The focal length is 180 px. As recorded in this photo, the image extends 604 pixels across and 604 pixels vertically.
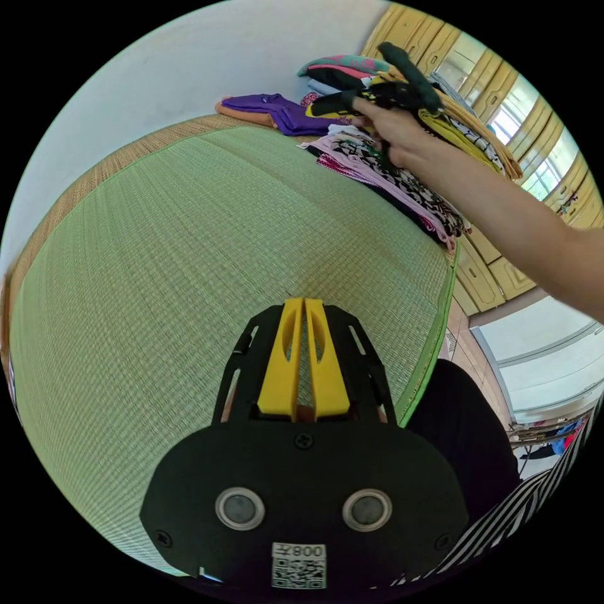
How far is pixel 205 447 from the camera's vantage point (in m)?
0.042

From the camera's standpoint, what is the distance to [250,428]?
49 mm

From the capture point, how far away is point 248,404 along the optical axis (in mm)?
63

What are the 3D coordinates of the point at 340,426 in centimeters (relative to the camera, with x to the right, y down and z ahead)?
(1.2, 3.9, 5.0)

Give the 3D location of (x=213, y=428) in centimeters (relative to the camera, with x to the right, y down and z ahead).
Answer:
(-3.1, 4.1, 4.8)

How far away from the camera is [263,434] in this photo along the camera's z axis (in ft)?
0.157

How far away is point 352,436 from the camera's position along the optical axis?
4.7cm

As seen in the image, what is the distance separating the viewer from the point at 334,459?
41 mm

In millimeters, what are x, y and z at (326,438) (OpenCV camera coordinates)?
(7, 41, 47)

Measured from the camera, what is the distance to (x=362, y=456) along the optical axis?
41 mm

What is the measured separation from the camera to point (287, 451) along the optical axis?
4.4cm

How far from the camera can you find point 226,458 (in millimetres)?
40

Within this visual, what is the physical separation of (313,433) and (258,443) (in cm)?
1.8
